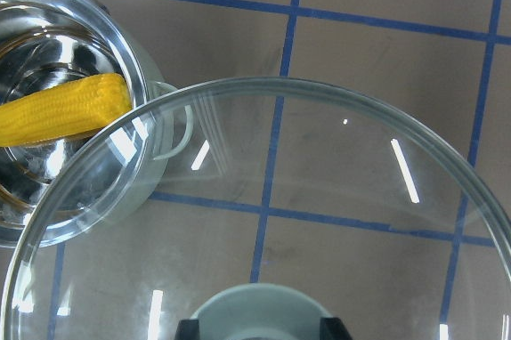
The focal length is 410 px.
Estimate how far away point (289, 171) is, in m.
0.495
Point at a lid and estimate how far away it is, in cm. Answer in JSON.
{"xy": [308, 187], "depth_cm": 50.1}
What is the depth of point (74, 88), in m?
0.403
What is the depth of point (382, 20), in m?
0.484
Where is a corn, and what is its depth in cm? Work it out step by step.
Location: (78, 107)
Endpoints: (38, 91), (51, 138)
Size in pixels = √((51 − 38)² + (138 − 91)²) = 49 px
True size ≈ 4.8 cm
Distance = focal length × true size ÷ size in pixels = 410 × 4.8 ÷ 49 = 40.2 cm
